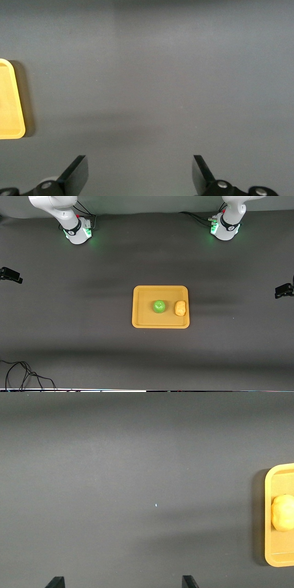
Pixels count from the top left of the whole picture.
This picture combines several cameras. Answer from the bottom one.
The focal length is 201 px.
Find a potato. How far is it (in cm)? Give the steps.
Pixel: (285, 512)
Opposite edges: (285, 494), (285, 531)
Span in pixels = 531 - 494 = 37 px
True span ~ 8.8 cm
Distance from the camera = focal length * true span / span in pixels = 201 * 8.8 / 37 = 47.8 cm
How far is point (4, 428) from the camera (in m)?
0.51
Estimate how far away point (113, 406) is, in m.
0.49
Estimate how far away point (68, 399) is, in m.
0.49
